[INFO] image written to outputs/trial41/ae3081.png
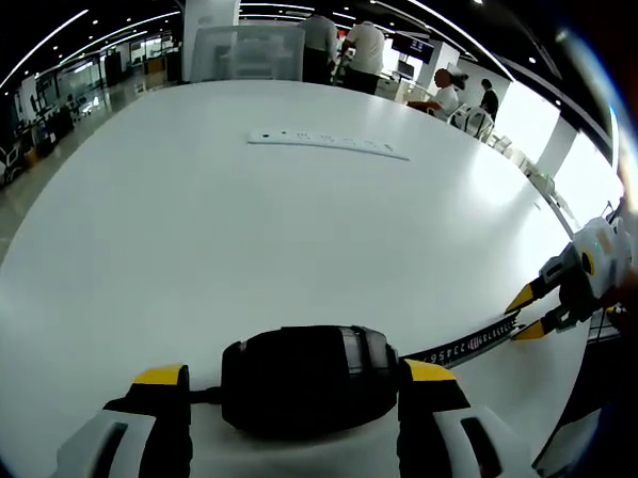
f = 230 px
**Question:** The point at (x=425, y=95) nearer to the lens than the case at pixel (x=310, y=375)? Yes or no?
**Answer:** no

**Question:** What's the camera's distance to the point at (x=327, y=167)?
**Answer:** 11.6 inches

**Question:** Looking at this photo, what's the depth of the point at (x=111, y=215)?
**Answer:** 6.9 inches

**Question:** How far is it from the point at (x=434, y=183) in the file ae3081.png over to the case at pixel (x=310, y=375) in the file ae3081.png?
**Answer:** 14.8 inches

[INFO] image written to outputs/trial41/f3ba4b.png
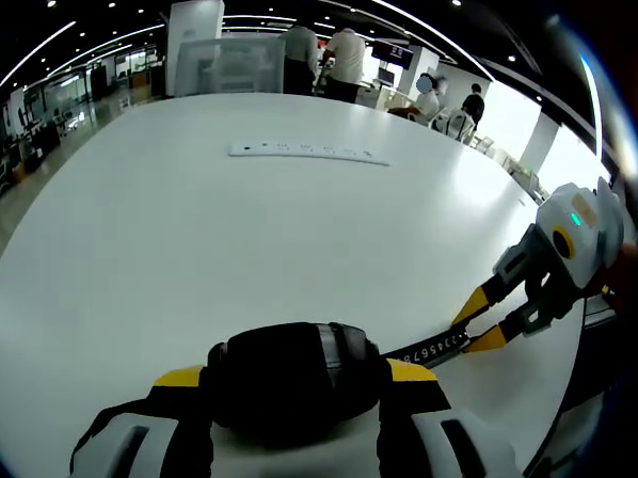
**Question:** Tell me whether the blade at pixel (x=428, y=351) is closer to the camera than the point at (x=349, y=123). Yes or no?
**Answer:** yes

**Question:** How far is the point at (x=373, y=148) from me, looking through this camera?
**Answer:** 17.8 inches

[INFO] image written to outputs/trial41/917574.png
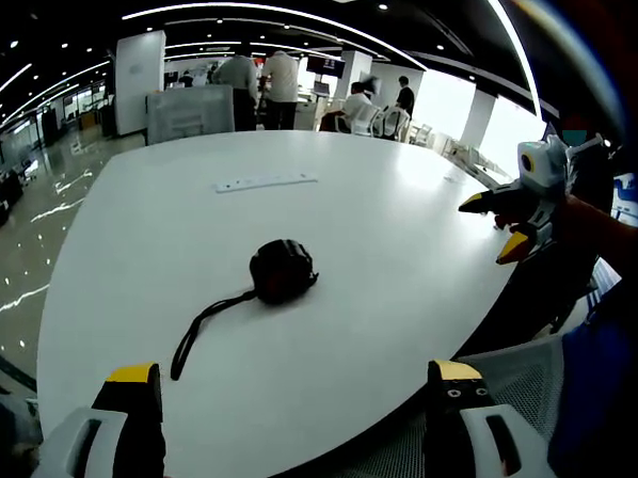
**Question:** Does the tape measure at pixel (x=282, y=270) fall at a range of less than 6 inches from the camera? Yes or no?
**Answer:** no

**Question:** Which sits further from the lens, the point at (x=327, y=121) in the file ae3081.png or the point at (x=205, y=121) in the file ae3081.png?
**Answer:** the point at (x=327, y=121) in the file ae3081.png

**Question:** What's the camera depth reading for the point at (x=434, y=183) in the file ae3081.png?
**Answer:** 13.7 inches

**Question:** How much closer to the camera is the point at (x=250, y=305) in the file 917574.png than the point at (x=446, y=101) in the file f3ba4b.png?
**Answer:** 90.6 inches

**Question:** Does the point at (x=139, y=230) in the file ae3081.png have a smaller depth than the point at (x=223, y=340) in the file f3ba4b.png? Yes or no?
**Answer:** no

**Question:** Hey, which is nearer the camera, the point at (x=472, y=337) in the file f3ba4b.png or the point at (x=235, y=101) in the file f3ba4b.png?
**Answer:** the point at (x=472, y=337) in the file f3ba4b.png

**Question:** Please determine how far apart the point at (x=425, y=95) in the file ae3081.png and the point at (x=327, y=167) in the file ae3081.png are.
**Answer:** 163.0 inches

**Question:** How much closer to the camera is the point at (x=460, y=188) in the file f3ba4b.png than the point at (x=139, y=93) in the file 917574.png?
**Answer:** 94.8 inches

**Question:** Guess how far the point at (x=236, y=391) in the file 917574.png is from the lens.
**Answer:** 8.2 inches

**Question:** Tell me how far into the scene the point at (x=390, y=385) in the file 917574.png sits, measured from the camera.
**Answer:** 9.7 inches

